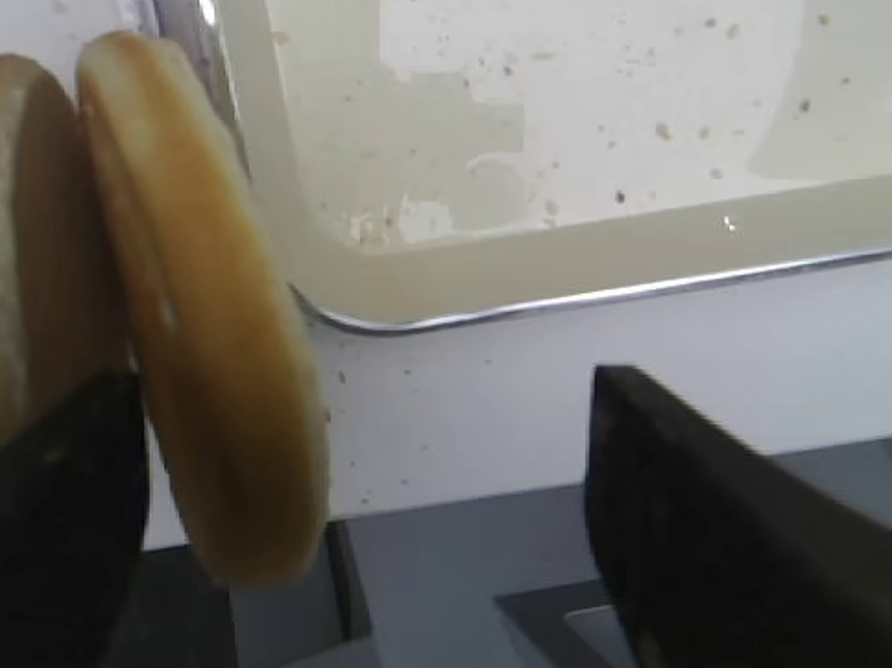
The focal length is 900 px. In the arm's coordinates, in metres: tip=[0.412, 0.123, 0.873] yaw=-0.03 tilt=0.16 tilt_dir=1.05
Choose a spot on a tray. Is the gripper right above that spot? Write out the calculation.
Tray: at (545, 298)
Going straight down, the gripper lands at: (334, 265)
Offset right in the image ≈ 0.044 m
Offset up in the image ≈ -0.005 m
Image right, in the arm's axes = (cos(yaw), sin(yaw)) = (cos(-0.03), sin(-0.03)) = (1.000, -0.030)
Image up, in the arm's axes = (-sin(yaw), cos(yaw)) = (0.030, 1.000)
Move = offset right · image right + offset up · image up = 0.044 · (1.000, -0.030) + (-0.005) · (0.030, 1.000) = (0.044, -0.006) m
Goal = tip + move = (0.412, 0.123) + (0.044, -0.006) = (0.456, 0.117) m
Length of the move = √(0.044² + (-0.006)²) = 0.044 m
Lined up (within 0.02 m)? 0.044 ≥ 0.02, so no
